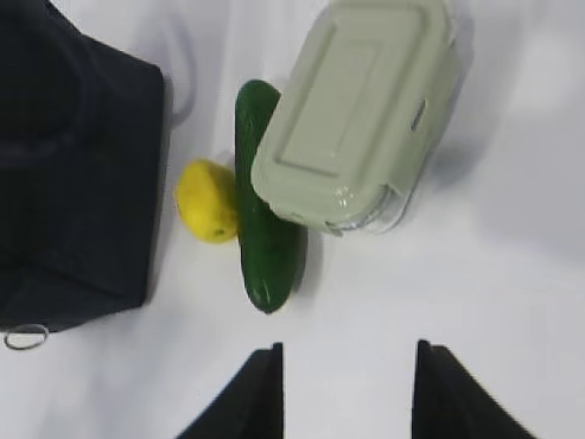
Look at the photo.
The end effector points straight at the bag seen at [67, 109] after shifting 19.0 centimeters to the left and 0.0 centimeters up.
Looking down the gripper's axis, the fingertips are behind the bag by 32.9 centimeters.
